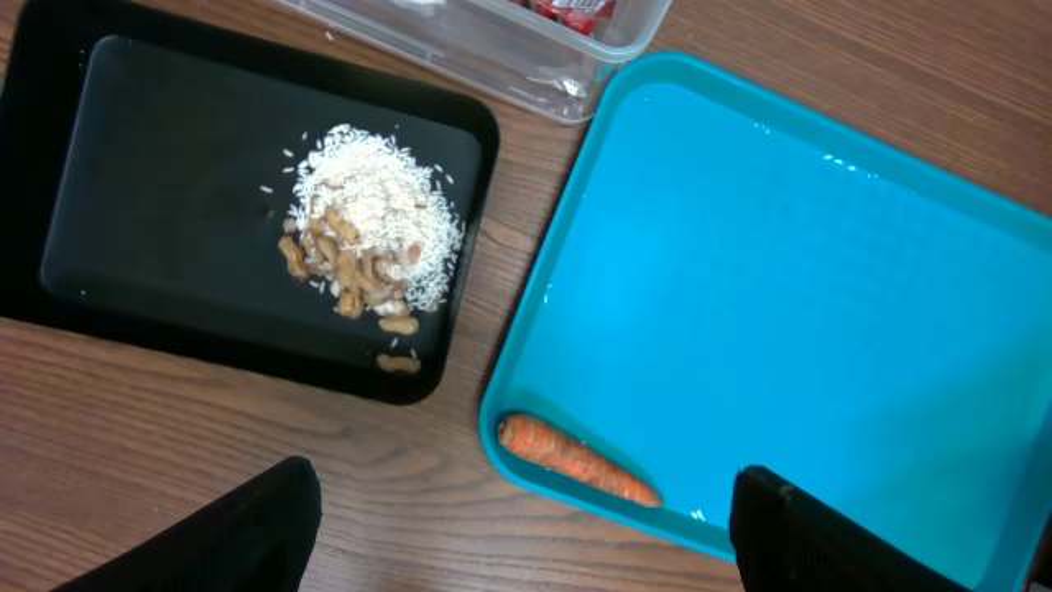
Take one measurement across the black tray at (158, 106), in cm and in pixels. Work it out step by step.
Actual span ~ 19.9 cm
Edge pixels: (195, 355), (267, 42)
Span in pixels = sqrt((267 - 195)**2 + (355 - 42)**2) = 321 px
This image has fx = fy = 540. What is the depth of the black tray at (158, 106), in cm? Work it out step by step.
Depth = focal length * actual span / span in pixels = 540 * 19.9 / 321 = 33.5 cm
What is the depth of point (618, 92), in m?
0.352
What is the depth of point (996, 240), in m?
0.389
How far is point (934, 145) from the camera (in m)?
0.383
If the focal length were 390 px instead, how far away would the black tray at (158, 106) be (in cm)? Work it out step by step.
Depth = focal length * actual span / span in pixels = 390 * 19.9 / 321 = 24.2 cm
